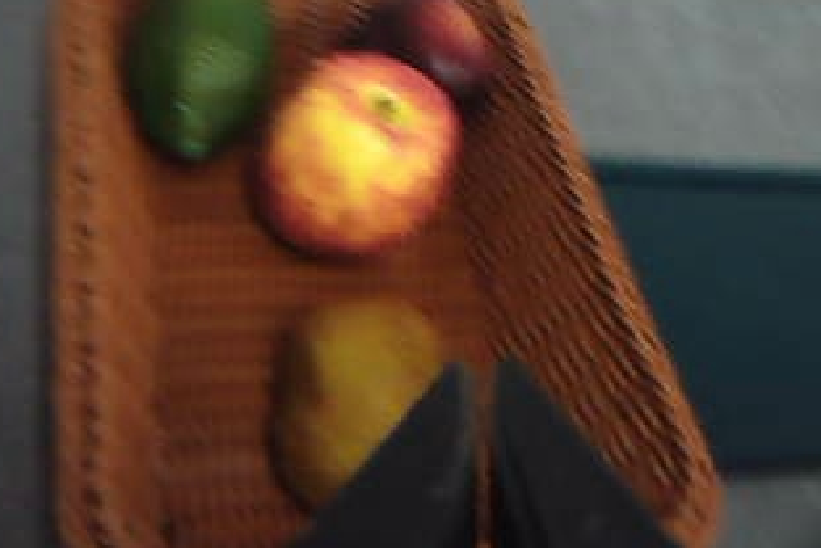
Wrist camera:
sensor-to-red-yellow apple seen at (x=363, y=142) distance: 41.0 centimetres
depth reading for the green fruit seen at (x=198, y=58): 43.5 centimetres
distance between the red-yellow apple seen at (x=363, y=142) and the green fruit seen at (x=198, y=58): 7.4 centimetres
